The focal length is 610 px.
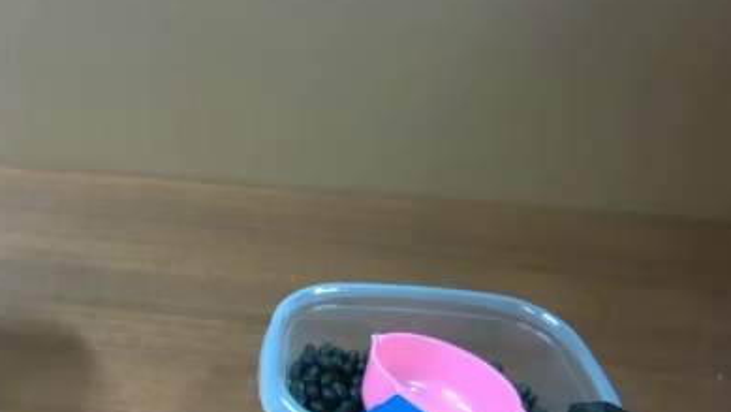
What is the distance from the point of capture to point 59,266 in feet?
1.457

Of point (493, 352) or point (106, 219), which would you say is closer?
point (493, 352)

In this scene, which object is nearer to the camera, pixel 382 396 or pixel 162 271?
pixel 382 396

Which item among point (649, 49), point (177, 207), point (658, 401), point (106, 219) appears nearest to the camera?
point (658, 401)

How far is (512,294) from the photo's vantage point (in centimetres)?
49.9

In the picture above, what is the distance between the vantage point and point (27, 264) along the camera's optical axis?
0.441 metres

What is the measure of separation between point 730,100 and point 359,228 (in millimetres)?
381

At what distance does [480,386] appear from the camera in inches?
12.41

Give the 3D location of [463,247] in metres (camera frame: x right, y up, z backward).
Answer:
(0.084, -0.037, -0.557)

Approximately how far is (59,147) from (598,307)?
52.1 centimetres

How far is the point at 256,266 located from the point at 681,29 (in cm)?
44.6

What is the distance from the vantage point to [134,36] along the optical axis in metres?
0.554

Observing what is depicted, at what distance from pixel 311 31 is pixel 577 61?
253mm

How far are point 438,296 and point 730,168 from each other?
46.4 centimetres

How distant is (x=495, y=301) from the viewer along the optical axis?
13.65 inches

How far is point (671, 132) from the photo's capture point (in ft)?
2.112

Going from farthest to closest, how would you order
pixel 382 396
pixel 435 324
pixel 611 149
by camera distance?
pixel 611 149
pixel 435 324
pixel 382 396

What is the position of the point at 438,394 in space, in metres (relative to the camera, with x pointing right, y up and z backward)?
(0.036, -0.095, -0.315)

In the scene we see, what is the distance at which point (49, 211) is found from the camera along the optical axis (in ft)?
1.699

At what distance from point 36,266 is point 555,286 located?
41.2 centimetres

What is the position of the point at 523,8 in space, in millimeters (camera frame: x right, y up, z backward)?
(141, 180, -578)

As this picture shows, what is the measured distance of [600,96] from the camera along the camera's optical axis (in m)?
0.621

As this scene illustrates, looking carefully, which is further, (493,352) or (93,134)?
(93,134)
